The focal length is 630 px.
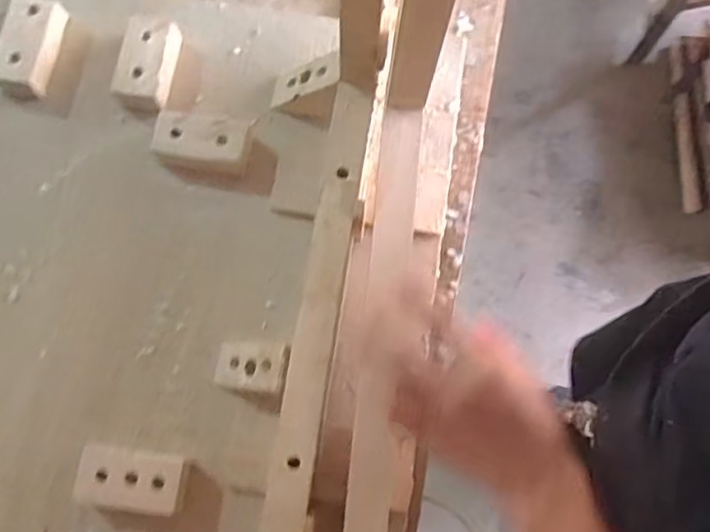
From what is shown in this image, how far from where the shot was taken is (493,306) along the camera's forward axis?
53.82 inches

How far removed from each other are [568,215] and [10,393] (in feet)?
3.972

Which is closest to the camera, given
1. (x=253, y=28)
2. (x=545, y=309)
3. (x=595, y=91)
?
(x=253, y=28)

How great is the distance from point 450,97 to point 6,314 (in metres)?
0.421

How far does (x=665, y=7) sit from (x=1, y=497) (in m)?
1.523

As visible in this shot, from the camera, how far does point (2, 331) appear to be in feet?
1.725

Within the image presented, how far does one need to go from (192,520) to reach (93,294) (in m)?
0.201

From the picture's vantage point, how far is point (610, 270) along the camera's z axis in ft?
4.557

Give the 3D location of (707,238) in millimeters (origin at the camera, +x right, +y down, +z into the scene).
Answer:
(774, -61, 1372)

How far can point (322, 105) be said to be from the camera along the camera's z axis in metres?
0.559

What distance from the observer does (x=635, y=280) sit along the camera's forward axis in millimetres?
1380

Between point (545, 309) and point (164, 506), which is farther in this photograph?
point (545, 309)

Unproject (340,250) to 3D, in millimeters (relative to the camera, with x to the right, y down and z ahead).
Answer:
(-11, -12, 474)

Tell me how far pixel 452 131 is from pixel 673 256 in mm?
1030

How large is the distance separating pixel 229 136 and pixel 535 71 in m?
1.200

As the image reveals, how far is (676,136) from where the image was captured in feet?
4.755

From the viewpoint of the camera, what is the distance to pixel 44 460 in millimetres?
498

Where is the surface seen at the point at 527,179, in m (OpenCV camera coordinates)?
(0.401, -0.200, 1.465)

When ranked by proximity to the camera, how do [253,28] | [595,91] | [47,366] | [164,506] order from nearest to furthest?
[164,506]
[47,366]
[253,28]
[595,91]

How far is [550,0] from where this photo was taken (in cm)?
163.2

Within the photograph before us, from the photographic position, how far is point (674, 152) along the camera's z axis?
1.443 m

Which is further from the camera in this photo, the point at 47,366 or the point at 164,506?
the point at 47,366

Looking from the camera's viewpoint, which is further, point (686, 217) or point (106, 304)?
point (686, 217)
